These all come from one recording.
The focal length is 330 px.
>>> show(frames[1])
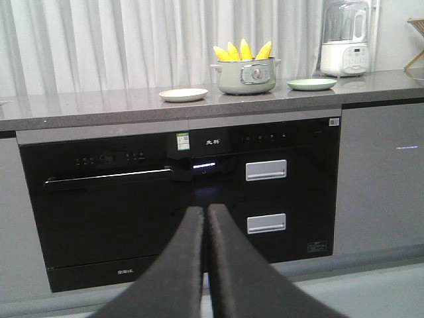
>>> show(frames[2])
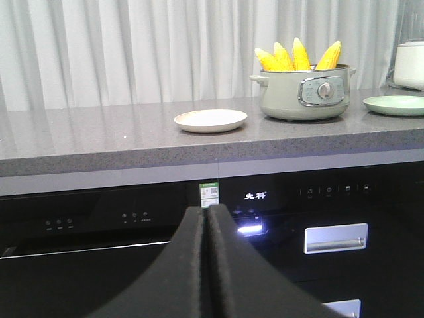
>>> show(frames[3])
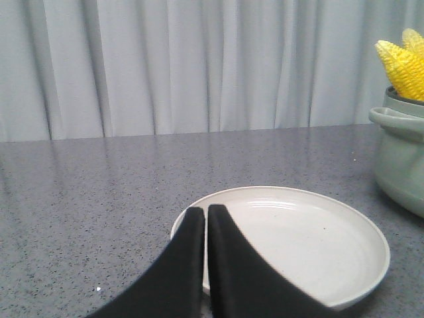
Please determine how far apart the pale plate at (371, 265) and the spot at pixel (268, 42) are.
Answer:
Roughly 0.56 m in a straight line.
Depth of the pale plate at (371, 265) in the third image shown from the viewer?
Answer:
About 0.28 m.
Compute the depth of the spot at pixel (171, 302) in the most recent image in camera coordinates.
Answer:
0.06 m, roughly.
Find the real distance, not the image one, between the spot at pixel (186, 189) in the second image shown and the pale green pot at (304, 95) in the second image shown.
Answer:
It's about 0.37 m.
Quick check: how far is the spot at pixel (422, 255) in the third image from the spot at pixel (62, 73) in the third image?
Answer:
Just about 0.71 m.
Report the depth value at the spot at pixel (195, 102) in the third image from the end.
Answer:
Its depth is about 1.22 m.
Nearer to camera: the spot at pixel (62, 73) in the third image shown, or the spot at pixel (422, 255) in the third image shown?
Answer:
The spot at pixel (422, 255) in the third image shown, I think.
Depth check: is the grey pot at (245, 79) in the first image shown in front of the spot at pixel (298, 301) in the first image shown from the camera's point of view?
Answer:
no
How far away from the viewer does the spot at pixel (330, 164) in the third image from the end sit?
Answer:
1.32 m or so.
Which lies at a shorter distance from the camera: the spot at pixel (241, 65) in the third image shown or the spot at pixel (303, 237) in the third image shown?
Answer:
The spot at pixel (303, 237) in the third image shown sits closer.
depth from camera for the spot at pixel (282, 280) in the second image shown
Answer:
The spot at pixel (282, 280) in the second image shown sits about 0.07 m away.
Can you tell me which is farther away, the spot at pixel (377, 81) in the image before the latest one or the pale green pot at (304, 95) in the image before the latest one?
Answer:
The spot at pixel (377, 81) in the image before the latest one.
